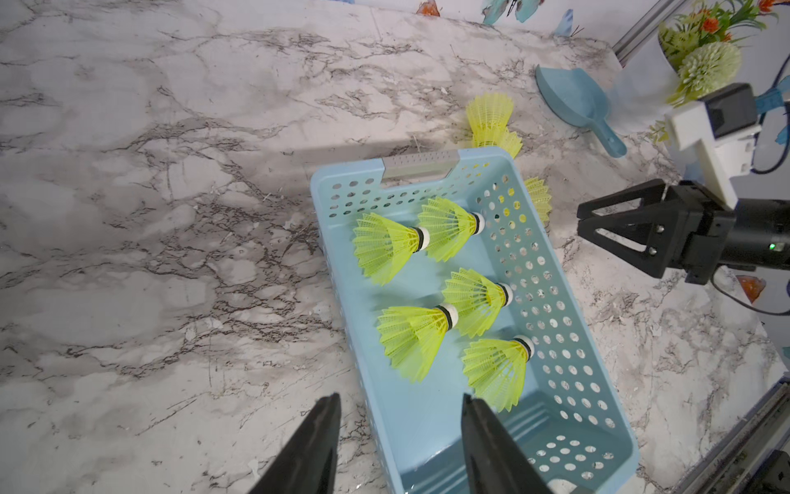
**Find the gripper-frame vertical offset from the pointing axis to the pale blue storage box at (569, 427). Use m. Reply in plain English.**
The gripper's vertical error to the pale blue storage box at (569, 427), expressed in its own frame, is 0.187 metres down.

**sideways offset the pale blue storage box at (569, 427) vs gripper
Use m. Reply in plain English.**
The sideways correction needed to align the end effector with the pale blue storage box at (569, 427) is 0.172 metres to the right.

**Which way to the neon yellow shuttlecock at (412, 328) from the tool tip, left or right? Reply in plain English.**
To line up with the neon yellow shuttlecock at (412, 328), the gripper must shift right.

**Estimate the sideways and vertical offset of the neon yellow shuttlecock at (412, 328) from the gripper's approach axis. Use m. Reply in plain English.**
The in-plane displacement from the gripper axis to the neon yellow shuttlecock at (412, 328) amounts to 0.012 metres to the right and 0.077 metres down.

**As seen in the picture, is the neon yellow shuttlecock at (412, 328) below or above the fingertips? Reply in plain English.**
In the picture, the neon yellow shuttlecock at (412, 328) is above the fingertips.

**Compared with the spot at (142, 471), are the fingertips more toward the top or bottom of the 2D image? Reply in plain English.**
The fingertips are nearer the top of the 2D image than the spot at (142, 471).

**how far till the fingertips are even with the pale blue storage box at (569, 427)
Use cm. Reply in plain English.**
Moving straight along its axis, the tool tip reaches the level of the pale blue storage box at (569, 427) after 11.2 centimetres.

